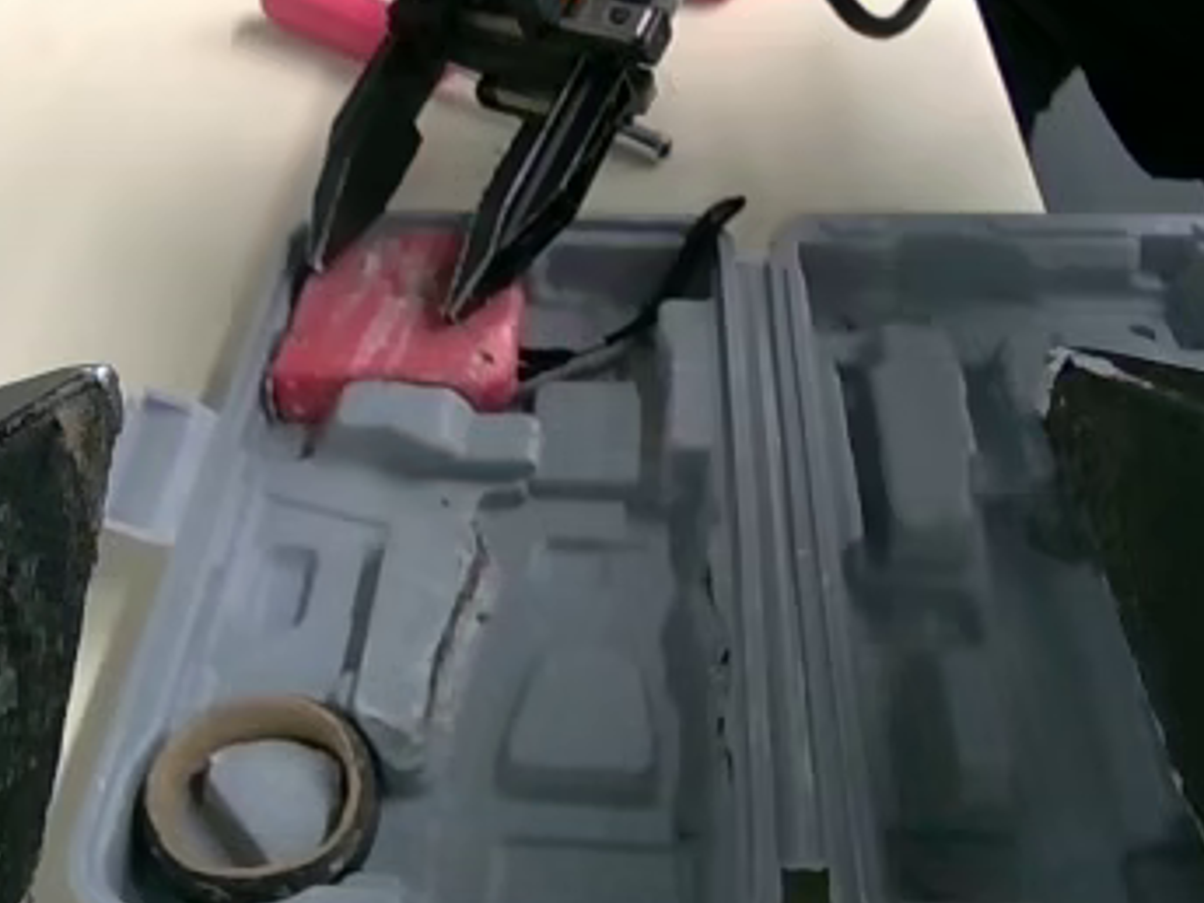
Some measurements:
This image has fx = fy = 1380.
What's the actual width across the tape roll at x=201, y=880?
The tape roll at x=201, y=880: about 0.040 m.

